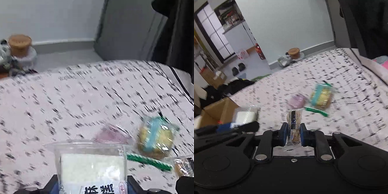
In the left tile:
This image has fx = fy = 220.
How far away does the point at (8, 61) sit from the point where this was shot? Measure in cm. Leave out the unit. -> 110.3
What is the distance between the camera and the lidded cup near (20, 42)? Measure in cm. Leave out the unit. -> 113.3
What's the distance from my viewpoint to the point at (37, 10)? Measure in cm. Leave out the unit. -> 120.1
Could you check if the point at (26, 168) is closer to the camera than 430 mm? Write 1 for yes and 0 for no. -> 1
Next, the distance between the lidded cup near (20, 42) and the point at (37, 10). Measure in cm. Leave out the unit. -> 23.7
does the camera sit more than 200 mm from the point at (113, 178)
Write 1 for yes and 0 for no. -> 0
